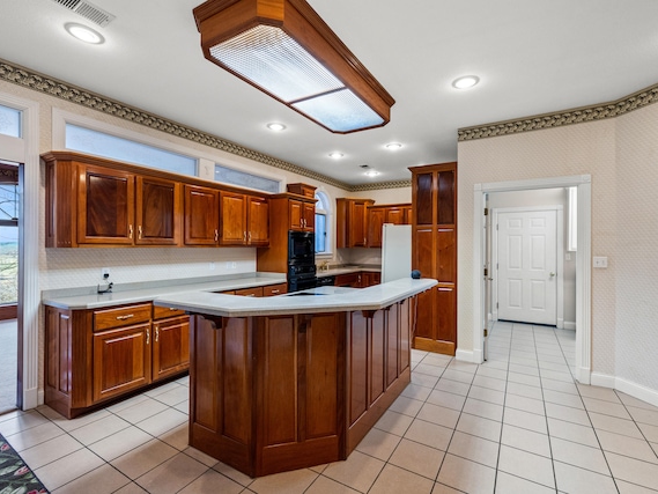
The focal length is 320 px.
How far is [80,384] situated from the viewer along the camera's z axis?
2614mm

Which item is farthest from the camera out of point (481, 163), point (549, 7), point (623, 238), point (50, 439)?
point (481, 163)

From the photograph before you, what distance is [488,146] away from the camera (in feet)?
12.4

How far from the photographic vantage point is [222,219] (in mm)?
4125

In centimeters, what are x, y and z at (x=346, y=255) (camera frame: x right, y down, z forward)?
(41, 19, 736)

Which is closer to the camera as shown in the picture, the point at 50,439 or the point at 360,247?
the point at 50,439

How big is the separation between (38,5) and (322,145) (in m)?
3.11

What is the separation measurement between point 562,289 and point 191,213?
19.9ft

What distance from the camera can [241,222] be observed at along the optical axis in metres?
4.40

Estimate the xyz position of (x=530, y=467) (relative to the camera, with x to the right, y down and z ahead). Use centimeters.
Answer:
(129, 142, 203)

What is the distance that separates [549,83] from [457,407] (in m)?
3.00

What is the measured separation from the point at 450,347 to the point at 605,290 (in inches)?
70.9

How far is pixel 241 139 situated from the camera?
4.39 meters

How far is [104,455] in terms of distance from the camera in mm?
2176

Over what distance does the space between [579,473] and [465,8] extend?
9.74 ft

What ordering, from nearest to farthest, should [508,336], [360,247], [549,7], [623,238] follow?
[549,7], [623,238], [508,336], [360,247]

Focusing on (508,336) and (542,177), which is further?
(508,336)

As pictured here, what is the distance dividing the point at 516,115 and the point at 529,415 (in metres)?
3.01

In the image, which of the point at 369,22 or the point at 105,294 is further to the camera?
the point at 105,294

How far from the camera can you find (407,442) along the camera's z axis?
7.56ft

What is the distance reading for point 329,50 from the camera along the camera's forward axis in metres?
2.09

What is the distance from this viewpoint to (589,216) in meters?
3.28

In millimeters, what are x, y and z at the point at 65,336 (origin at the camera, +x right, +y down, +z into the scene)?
(-2190, 741, 2690)
